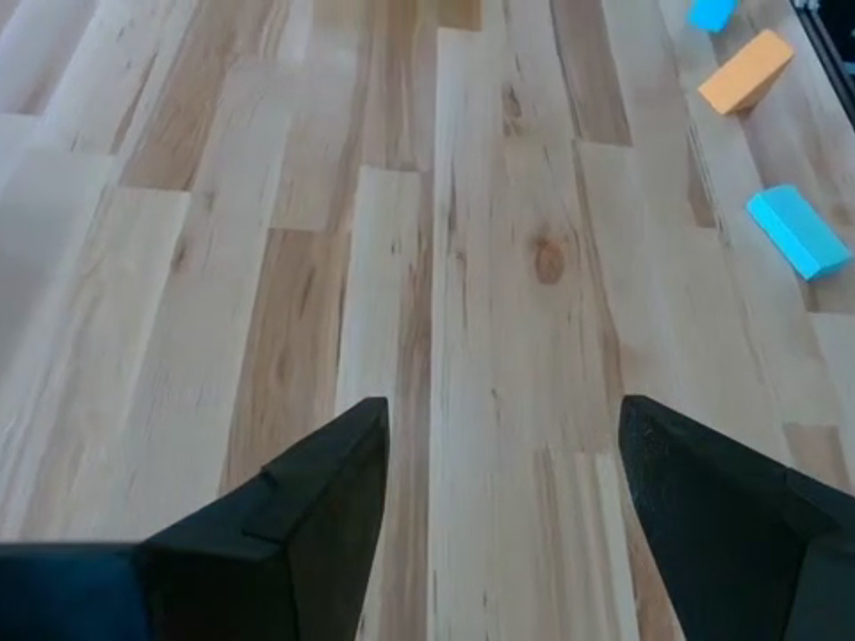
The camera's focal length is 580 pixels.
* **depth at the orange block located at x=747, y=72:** 407 millimetres.
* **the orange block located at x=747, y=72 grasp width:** 34 millimetres.
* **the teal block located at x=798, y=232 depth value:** 348 millimetres.
